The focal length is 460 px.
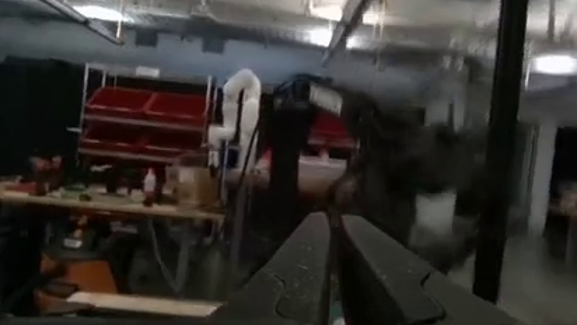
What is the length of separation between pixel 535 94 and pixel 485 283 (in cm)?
418.8

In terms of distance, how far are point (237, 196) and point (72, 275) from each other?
1.05 m

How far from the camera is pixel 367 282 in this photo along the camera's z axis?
0.08m

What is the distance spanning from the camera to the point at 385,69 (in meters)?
4.41

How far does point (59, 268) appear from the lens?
264.4 cm

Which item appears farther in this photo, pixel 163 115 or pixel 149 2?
pixel 149 2

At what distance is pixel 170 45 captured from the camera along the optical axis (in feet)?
15.21

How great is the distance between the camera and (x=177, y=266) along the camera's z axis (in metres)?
3.29

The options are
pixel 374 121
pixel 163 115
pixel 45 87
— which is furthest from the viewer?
pixel 45 87

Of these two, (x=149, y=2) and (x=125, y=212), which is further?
(x=149, y=2)

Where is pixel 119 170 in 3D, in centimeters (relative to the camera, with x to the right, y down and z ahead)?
(-124.7, 5.7, 337.8)

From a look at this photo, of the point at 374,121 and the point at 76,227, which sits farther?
the point at 76,227

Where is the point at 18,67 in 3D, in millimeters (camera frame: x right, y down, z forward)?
(-2519, -884, 4254)

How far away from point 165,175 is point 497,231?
9.341ft

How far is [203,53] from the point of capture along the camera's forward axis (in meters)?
4.62

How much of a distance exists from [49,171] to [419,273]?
3399 millimetres

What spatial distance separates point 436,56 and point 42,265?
3.69 meters

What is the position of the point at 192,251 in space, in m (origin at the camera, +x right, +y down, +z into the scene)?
(-0.711, 0.661, 3.392)

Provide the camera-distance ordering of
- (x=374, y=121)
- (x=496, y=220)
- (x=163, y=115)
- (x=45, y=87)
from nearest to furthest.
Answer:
1. (x=374, y=121)
2. (x=496, y=220)
3. (x=163, y=115)
4. (x=45, y=87)

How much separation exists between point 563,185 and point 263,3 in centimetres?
339.1

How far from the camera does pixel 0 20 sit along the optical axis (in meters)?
4.58

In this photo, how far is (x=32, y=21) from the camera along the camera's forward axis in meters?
4.59

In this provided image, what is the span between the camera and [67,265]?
265.2cm
